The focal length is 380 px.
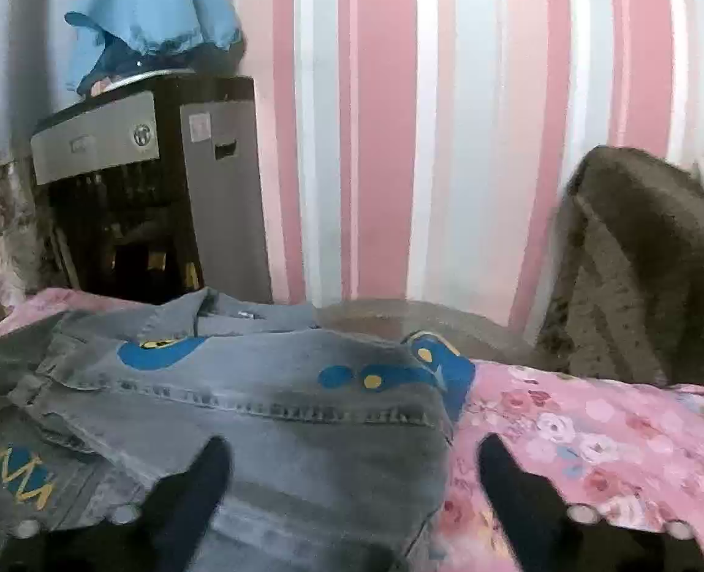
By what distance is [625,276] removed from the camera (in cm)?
42.1

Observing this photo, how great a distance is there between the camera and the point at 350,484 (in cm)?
18.9

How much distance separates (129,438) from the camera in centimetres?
21.0

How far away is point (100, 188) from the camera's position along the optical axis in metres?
0.504

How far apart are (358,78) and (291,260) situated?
0.426m

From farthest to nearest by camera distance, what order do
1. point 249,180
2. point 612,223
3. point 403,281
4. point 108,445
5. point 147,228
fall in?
point 403,281
point 249,180
point 147,228
point 612,223
point 108,445

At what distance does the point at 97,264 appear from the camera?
0.638 m

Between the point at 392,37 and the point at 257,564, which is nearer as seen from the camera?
the point at 257,564

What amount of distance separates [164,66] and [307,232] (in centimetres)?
46.5

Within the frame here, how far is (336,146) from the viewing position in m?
0.716

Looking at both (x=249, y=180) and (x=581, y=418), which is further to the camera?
(x=249, y=180)

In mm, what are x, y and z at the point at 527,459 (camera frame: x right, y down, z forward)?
(126, 120, 230)

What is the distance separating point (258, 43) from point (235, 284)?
506 mm

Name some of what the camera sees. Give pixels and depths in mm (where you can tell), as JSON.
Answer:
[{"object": "blue cloth", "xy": [149, 25]}, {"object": "jacket", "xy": [260, 411], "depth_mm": 251}, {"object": "grey appliance", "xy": [137, 178], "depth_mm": 482}, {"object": "brown blanket", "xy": [688, 301]}, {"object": "sheet", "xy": [597, 454], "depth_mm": 222}]

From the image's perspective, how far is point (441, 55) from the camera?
58.5cm

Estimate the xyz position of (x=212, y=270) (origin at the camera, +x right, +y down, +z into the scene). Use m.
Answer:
(-0.243, -0.032, 0.634)

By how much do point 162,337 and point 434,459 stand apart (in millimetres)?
269

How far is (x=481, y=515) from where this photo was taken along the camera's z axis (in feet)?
0.631
